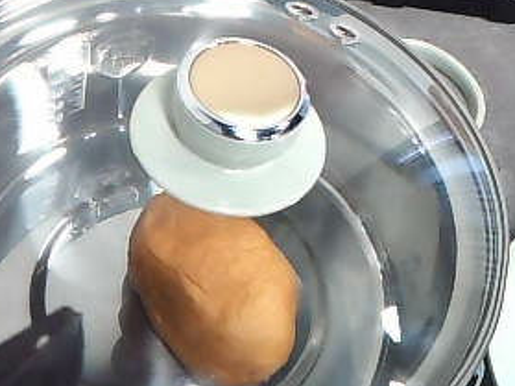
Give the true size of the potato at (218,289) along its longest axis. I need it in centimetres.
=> Roughly 8.9 centimetres.
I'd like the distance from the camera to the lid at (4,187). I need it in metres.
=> Around 0.371 metres.
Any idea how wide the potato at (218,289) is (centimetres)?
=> Just about 6.3 centimetres.
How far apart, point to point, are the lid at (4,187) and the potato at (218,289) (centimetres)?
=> The distance is about 11.0 centimetres.
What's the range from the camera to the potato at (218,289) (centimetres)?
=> It's about 34.4 centimetres away.
